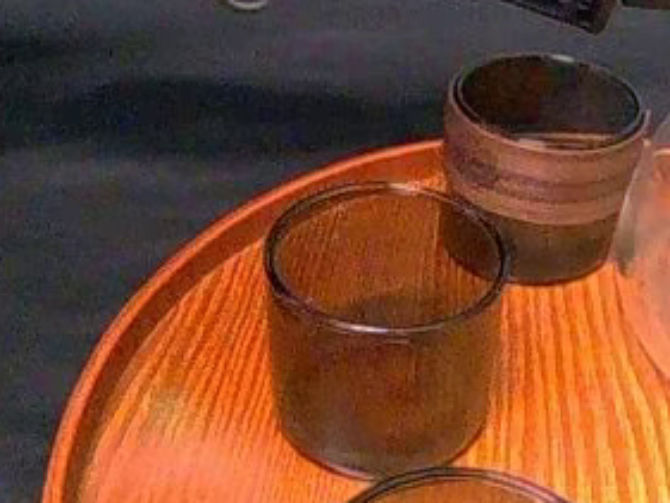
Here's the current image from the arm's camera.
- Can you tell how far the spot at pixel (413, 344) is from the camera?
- 9.5 inches.
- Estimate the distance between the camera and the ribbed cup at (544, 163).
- 12.1 inches.
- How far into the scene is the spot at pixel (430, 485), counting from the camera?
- 7.5 inches.
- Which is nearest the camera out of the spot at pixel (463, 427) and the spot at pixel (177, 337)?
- The spot at pixel (463, 427).
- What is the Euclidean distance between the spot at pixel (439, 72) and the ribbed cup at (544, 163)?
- 7.0 inches.
